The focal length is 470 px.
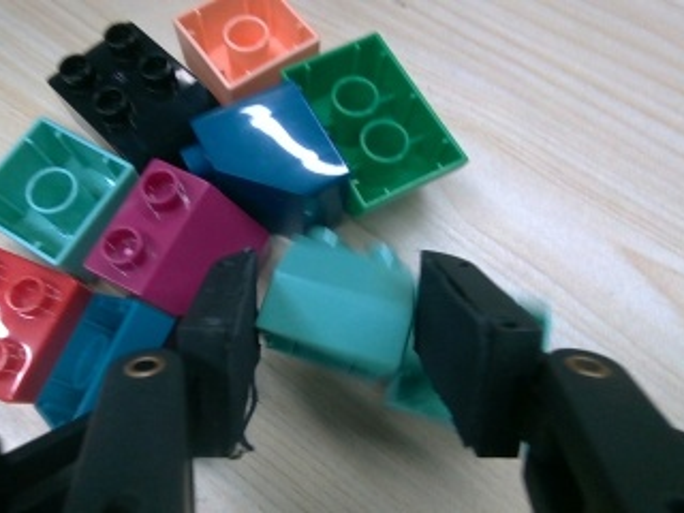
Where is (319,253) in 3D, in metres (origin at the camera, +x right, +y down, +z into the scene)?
(-0.005, -0.001, 0.096)

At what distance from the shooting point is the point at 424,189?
149 millimetres

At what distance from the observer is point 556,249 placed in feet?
0.481

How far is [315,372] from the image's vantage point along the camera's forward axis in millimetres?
128

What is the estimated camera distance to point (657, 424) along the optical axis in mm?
58

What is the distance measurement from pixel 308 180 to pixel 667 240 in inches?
4.51

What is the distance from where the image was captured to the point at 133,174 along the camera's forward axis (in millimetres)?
117

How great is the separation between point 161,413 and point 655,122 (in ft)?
0.589

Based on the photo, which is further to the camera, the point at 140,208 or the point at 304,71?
the point at 304,71

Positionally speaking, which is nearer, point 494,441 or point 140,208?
point 494,441

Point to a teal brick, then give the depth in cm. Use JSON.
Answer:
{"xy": [338, 306], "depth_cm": 8.7}

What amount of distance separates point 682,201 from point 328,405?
0.128 metres

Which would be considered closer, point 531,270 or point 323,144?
point 323,144

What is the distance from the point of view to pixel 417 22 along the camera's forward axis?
171 millimetres

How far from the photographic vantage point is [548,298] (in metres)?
0.141

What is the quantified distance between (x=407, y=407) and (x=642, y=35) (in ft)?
0.549

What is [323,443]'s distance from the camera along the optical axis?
122mm

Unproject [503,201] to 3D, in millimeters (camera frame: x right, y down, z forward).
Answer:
(50, -17, 150)
